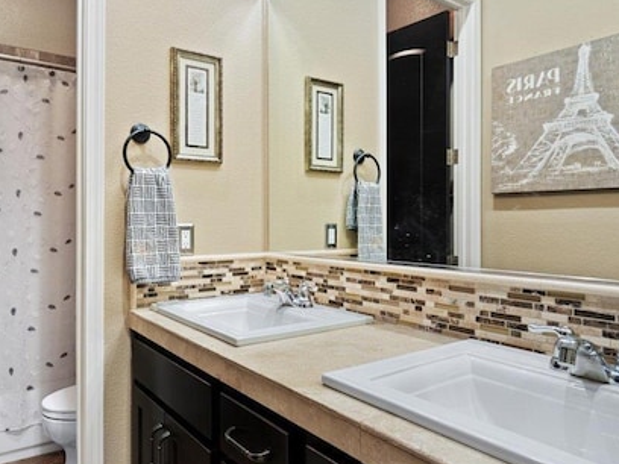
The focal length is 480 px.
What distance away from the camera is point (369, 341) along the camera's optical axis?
123 centimetres

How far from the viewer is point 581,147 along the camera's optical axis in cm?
114

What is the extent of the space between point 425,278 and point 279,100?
97 cm

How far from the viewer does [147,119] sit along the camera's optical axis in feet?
5.37

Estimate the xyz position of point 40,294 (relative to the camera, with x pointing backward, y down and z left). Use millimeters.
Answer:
(-2373, 330, 1412)

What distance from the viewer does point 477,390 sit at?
1.03 metres

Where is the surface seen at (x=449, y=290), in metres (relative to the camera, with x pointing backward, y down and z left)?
(-1.29, 0.15, -0.36)

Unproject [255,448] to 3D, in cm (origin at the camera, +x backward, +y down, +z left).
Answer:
(-98, 44, 11)

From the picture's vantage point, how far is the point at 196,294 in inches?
68.1

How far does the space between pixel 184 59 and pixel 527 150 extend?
1186mm

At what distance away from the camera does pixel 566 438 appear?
2.91ft

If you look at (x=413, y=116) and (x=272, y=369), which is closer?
(x=272, y=369)

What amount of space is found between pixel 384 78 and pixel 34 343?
2.13 metres

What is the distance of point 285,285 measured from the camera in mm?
1668

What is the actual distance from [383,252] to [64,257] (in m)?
1.77

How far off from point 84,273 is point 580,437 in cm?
139

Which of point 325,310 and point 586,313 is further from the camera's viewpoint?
point 325,310

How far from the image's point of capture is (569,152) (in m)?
1.16

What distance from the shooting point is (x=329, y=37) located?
1837 mm

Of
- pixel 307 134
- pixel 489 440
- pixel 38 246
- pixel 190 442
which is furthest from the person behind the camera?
pixel 38 246

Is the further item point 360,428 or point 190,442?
point 190,442

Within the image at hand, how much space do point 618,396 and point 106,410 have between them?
1446 millimetres

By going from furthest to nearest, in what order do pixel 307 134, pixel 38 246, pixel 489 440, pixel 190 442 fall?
1. pixel 38 246
2. pixel 307 134
3. pixel 190 442
4. pixel 489 440
